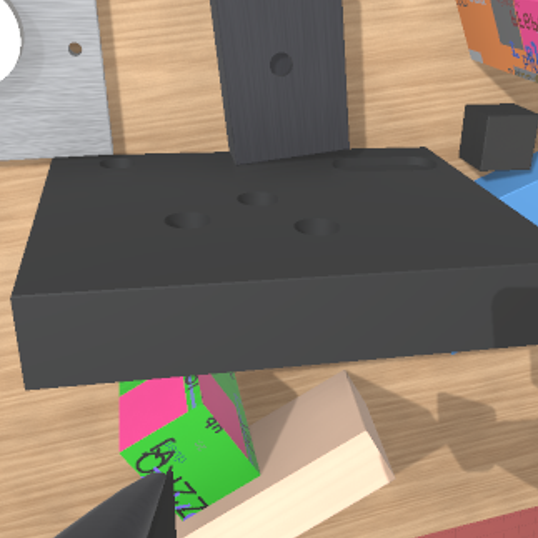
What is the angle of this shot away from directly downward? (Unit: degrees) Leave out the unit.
26
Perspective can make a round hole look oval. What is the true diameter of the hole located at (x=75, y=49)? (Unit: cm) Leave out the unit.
0.6
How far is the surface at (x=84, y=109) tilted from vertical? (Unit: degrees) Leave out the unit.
90
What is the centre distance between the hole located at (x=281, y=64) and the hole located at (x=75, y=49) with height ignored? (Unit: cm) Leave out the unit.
8.4
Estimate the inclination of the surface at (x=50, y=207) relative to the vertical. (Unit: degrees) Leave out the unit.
0
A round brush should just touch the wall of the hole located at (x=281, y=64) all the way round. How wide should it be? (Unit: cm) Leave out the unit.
1.0
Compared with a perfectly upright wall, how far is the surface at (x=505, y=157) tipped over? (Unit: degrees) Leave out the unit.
90
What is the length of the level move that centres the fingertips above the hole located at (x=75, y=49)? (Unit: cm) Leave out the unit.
7.6
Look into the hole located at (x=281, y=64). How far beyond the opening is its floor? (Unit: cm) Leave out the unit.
0.5
